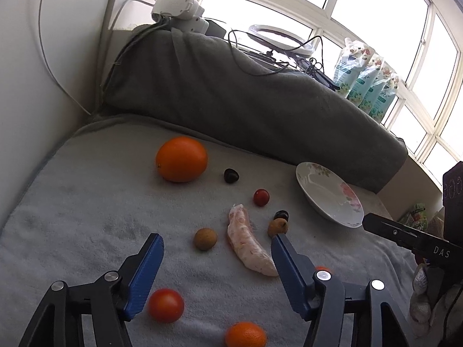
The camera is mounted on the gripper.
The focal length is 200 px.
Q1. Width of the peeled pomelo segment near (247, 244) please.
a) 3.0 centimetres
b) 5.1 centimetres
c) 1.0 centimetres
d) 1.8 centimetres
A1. a

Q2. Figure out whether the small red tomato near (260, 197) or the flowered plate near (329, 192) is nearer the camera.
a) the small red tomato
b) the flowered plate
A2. a

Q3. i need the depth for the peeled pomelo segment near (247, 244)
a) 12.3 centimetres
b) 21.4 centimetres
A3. b

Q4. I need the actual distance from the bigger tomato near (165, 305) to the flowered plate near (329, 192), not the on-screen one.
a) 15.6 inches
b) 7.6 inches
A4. a

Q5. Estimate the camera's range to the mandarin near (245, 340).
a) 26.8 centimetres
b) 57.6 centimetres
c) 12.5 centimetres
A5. c

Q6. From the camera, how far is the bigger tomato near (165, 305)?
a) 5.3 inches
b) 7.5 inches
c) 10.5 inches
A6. a

